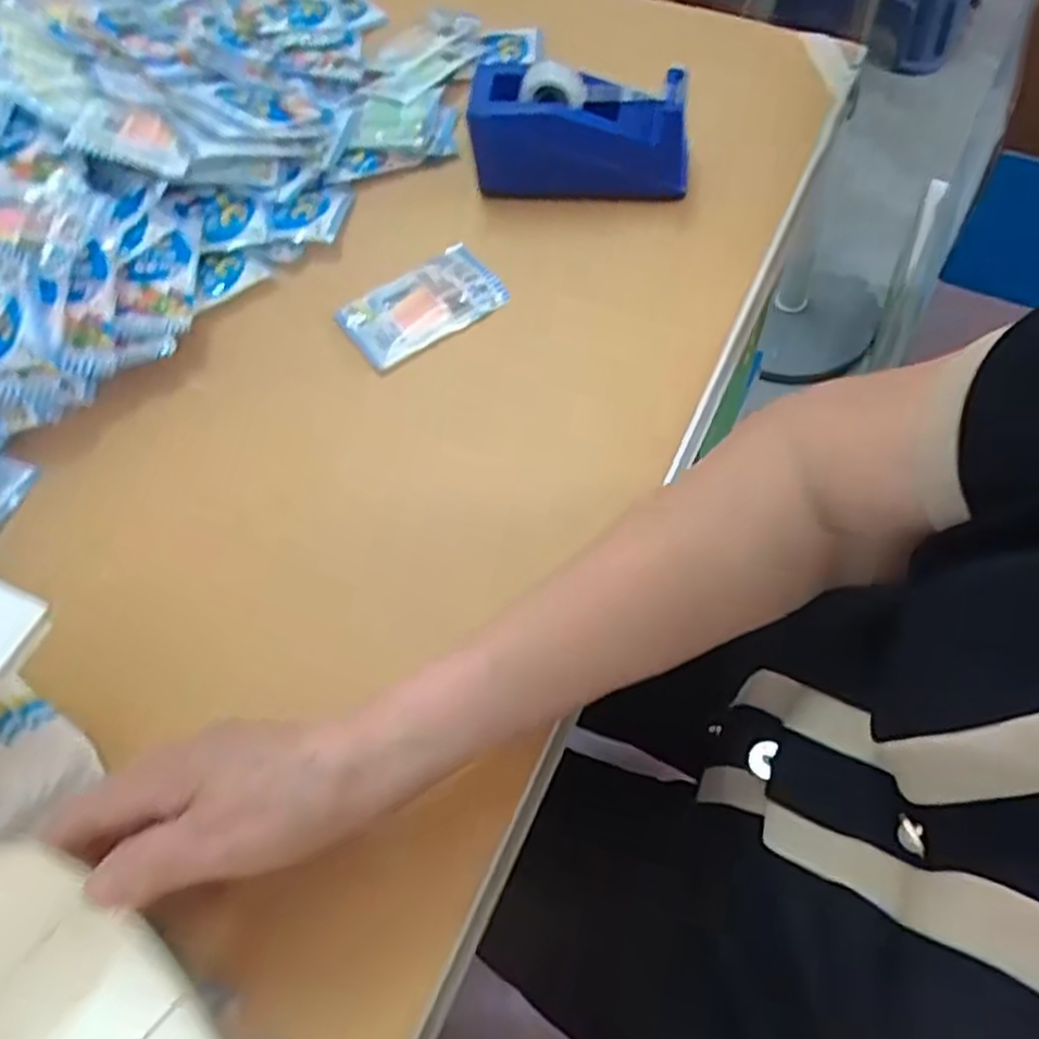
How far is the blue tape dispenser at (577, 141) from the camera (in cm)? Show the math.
Opposite edges: (468, 130), (687, 134)
Real span ≈ 15.1 cm
Apparent span = √((687 - 468)² + (134 - 130)²) = 219 px
Focal length ≈ 790 px
Depth = focal length · real span / apparent span = 790 · 15.1 / 219 = 54.5 cm
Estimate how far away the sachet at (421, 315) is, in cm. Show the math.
Opposite edges: (354, 345), (489, 270)
Real span ≈ 10.3 cm
Apparent span = √((489 - 354)² + (345 - 270)²) = 154 px
Depth = focal length · real span / apparent span = 790 · 10.3 / 154 = 52.8 cm
